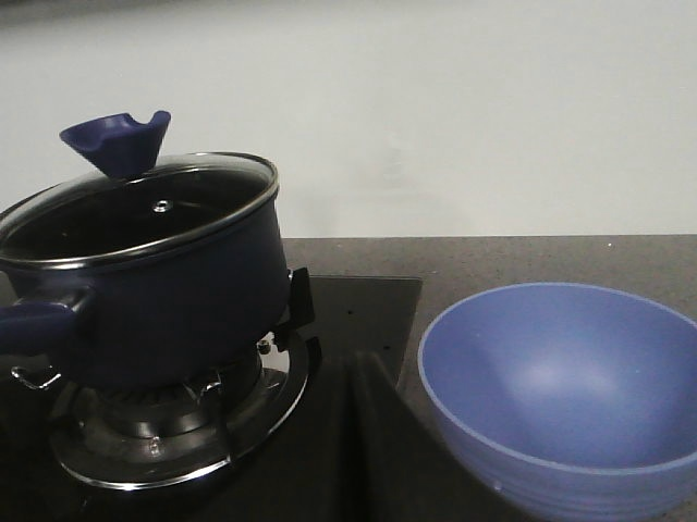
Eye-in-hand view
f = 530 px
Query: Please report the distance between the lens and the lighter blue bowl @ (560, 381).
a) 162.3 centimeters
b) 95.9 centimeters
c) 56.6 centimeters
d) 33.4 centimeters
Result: d)
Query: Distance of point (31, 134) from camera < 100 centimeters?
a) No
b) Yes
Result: b)
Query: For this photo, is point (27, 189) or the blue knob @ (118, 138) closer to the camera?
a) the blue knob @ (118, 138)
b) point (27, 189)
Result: a)
